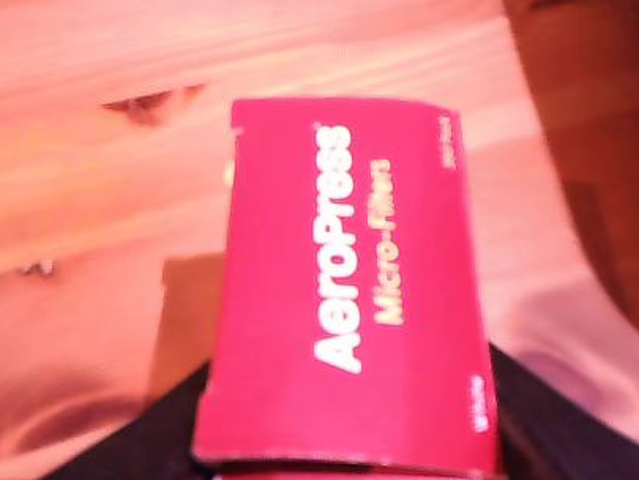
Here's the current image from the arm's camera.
(1) Point to a wooden table.
Solution: column 56, row 43
